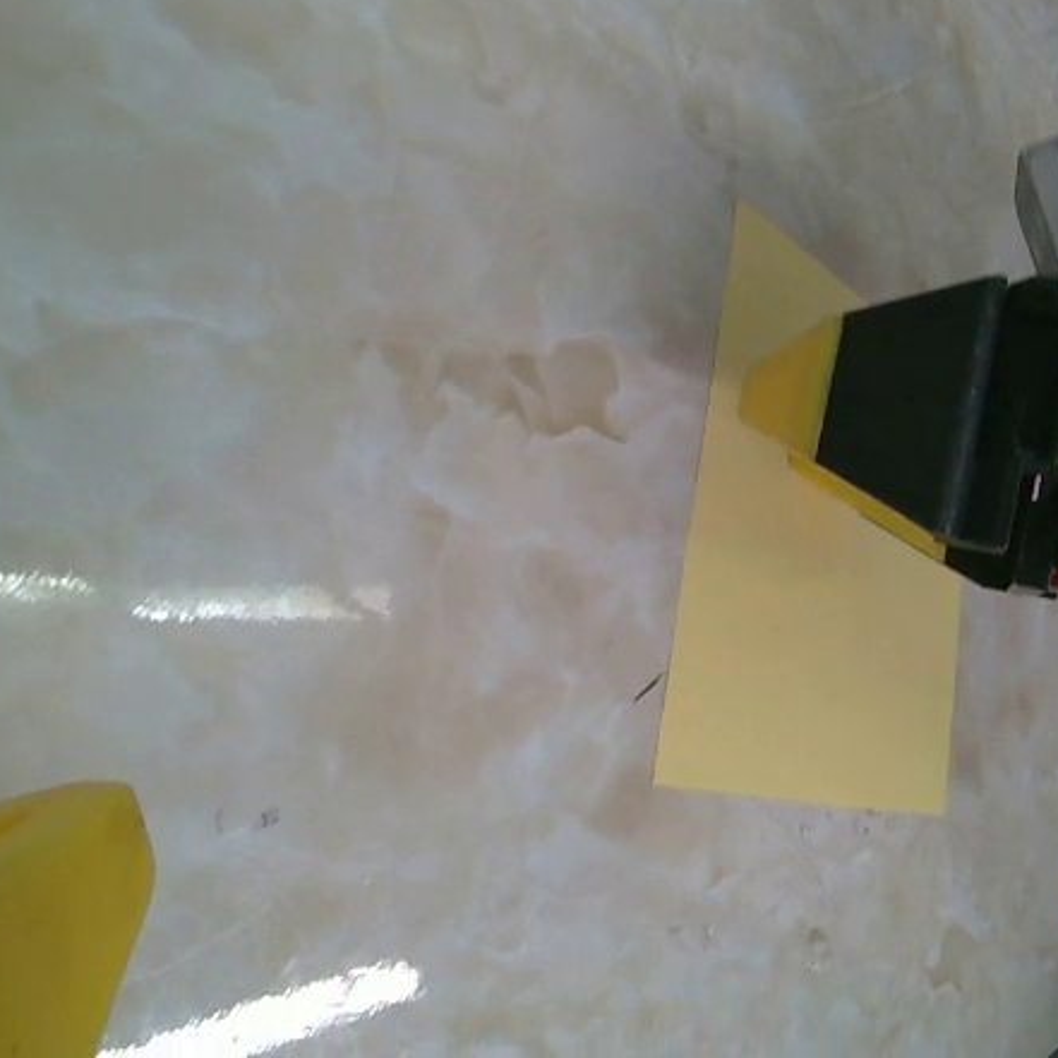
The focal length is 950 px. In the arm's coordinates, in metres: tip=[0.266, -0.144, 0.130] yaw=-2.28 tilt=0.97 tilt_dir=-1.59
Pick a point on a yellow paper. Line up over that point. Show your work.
Yellow paper: pixel (814, 627)
Where the gripper would land: (133, 714)
Offset right in the picture ≈ 0.227 m
Offset up in the picture ≈ 0.009 m
Picture right, in the arm's axes = (cos(yaw), sin(yaw)) = (cos(-2.28), sin(-2.28)) = (-0.651, -0.759)
Picture up, in the arm's axes = (-sin(yaw), cos(yaw)) = (0.759, -0.651)
Move = offset right × picture right + offset up × picture up = 0.227 × (-0.651, -0.759) + 0.009 × (0.759, -0.651) = (-0.141, -0.178) m
Goal = tip + move = (0.266, -0.144) + (-0.141, -0.178) = (0.125, -0.322) m
Length of the move = √((-0.141)² + (-0.178)²) = 0.227 m
Lined up before moving (within 0.02 m)? 0.227 ≥ 0.02, so no
